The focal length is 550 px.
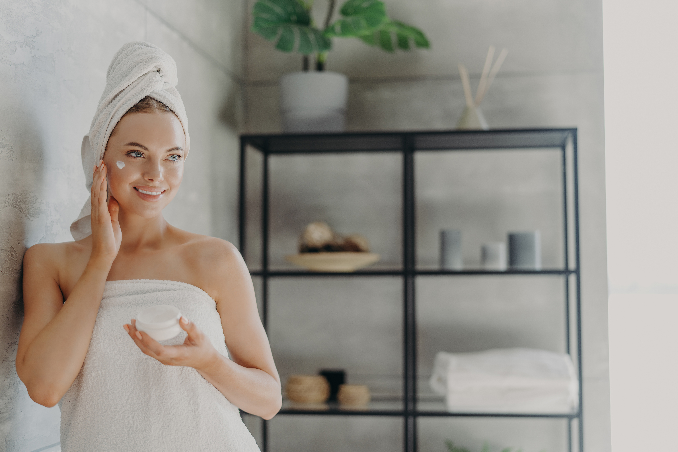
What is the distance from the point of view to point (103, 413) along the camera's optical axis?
2.32 feet

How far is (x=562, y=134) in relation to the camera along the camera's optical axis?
5.18 feet

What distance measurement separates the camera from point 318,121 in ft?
5.47

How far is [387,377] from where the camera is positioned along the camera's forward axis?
1.81 m

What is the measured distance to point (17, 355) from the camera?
0.71 m

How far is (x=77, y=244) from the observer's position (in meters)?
0.79

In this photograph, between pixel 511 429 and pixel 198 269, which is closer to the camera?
pixel 198 269

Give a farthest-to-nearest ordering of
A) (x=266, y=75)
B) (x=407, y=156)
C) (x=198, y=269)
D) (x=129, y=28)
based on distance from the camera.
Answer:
(x=266, y=75) > (x=407, y=156) > (x=129, y=28) > (x=198, y=269)

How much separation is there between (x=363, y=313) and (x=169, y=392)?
1.14 m

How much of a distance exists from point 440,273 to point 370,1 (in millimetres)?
804

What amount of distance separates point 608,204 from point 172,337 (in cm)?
154

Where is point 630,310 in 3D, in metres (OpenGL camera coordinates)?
(0.93, -0.27, -1.76)

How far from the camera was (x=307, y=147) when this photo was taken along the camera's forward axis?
1.76 m

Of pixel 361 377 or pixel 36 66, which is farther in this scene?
pixel 361 377

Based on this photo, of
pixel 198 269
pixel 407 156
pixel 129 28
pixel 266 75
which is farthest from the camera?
pixel 266 75

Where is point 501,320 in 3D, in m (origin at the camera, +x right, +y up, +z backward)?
(0.52, -0.30, -1.76)

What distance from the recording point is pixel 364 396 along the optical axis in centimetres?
160

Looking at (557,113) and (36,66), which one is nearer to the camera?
(36,66)

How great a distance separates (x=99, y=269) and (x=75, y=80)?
0.39 m

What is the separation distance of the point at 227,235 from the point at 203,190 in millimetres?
236

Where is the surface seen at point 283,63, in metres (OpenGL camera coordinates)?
(-0.19, 0.56, -1.91)

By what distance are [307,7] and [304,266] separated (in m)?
0.78

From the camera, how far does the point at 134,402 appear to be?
71 centimetres
